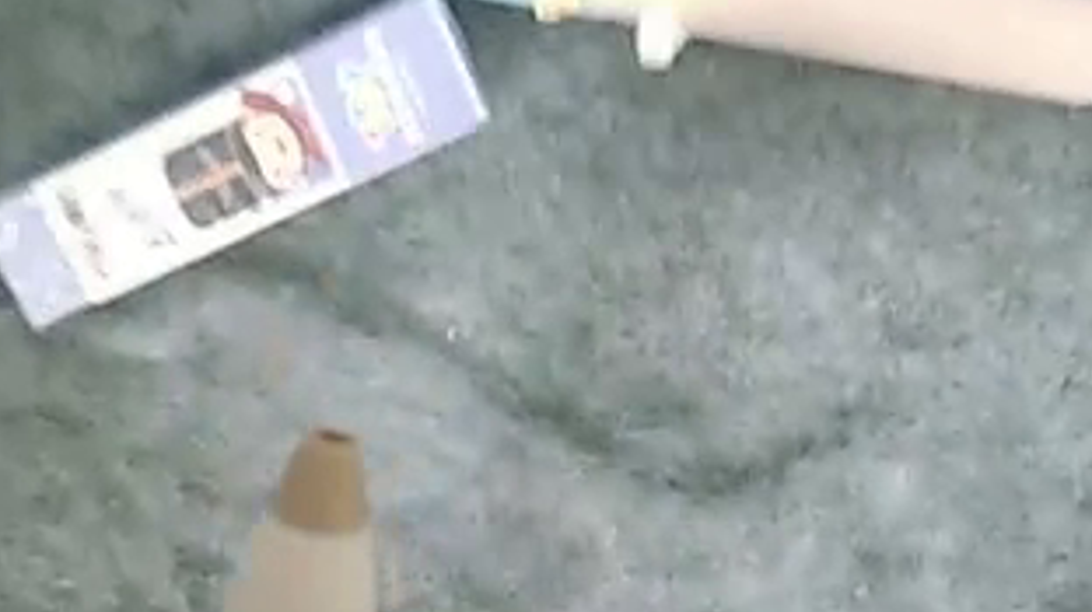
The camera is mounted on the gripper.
Before I go further, how long is the eraser?
[A] 6 centimetres [B] 4 centimetres [C] 3 centimetres [D] 2 centimetres
[A]
Could you tell me whether the eraser would fit into a gap 3.4 centimetres wide?
[A] Yes [B] No
[A]
